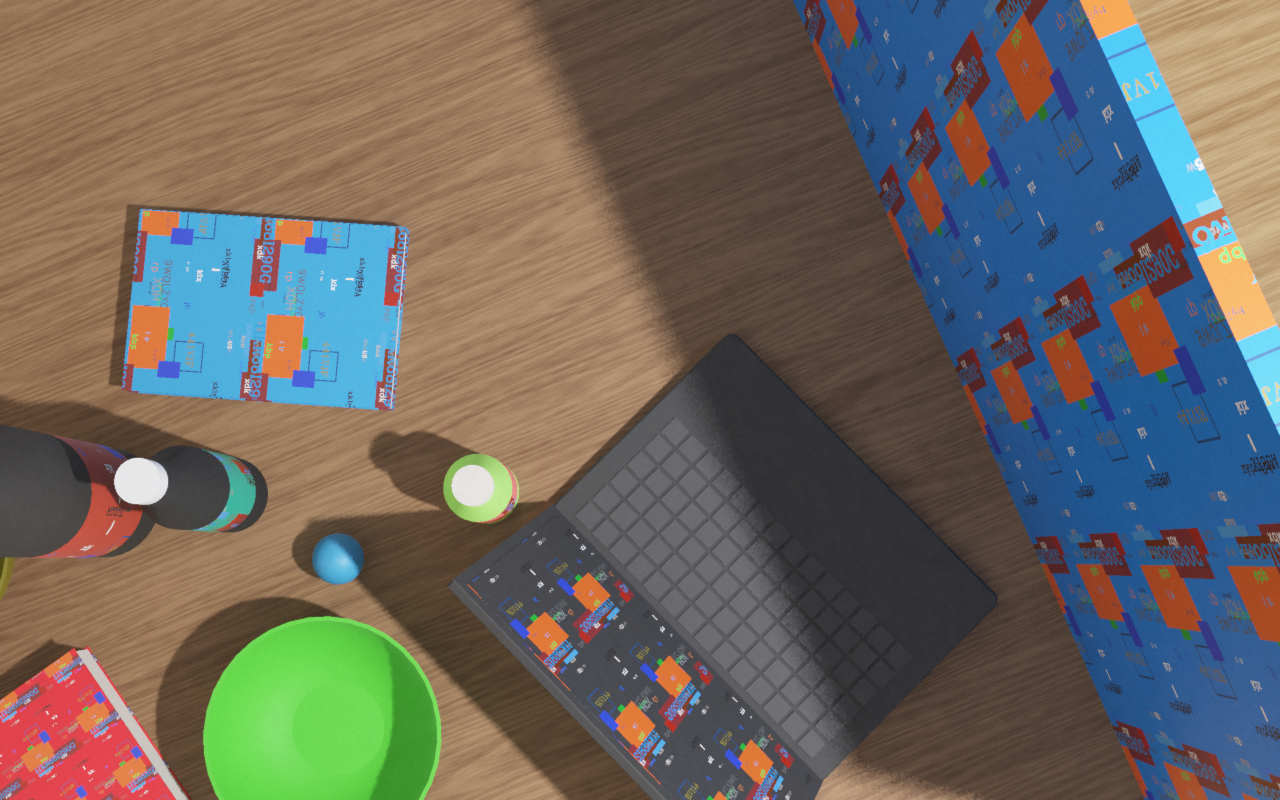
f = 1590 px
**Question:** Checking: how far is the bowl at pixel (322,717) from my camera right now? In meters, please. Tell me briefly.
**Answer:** The depth is 1.25 meters.

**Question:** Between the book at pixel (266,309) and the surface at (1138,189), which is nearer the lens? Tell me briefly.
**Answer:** The surface at (1138,189) is the nearer one.

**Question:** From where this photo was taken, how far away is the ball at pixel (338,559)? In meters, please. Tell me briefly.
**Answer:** The camera is 1.22 meters from the ball at pixel (338,559).

